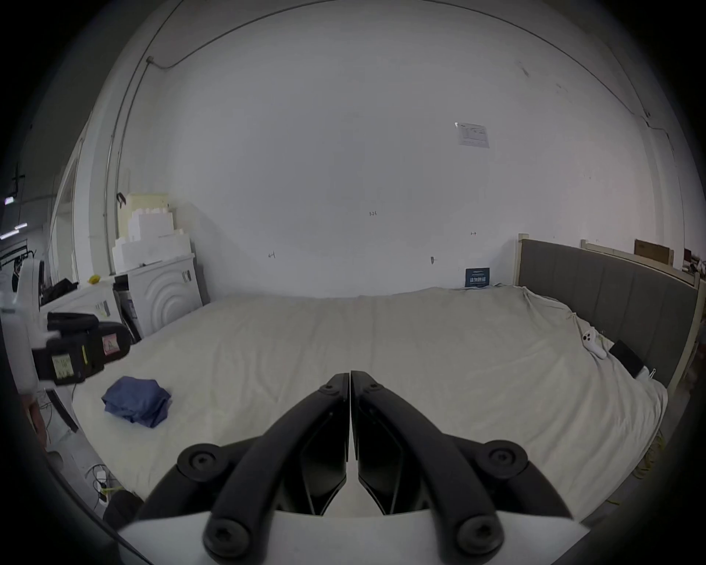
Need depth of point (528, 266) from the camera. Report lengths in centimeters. I'd say 94.0 centimeters.
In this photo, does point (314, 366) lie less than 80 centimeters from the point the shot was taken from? Yes
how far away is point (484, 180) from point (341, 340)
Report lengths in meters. It's about 1.234 meters.
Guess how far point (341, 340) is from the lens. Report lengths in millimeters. It's 712 millimeters away.
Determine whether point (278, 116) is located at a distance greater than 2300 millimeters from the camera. No
